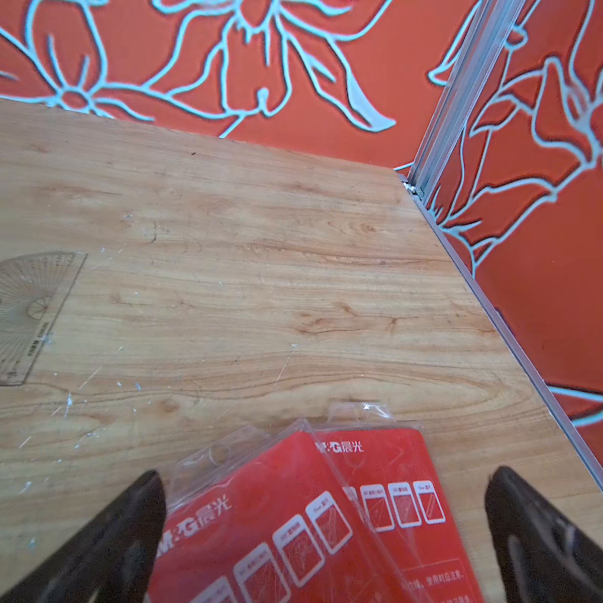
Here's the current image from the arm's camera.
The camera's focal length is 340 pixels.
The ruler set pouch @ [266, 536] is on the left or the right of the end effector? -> left
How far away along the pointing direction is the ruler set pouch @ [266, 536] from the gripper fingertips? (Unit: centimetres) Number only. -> 1.9
